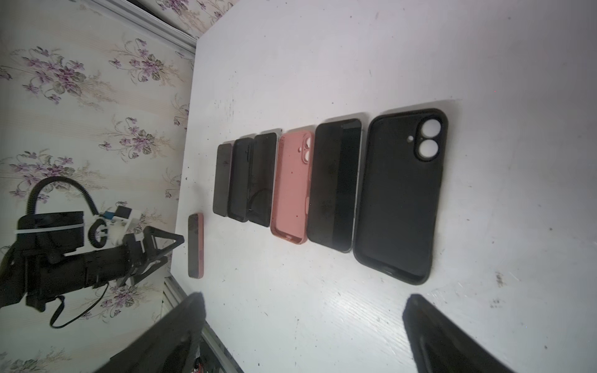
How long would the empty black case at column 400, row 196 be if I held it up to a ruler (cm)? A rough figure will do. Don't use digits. Fifteen centimetres
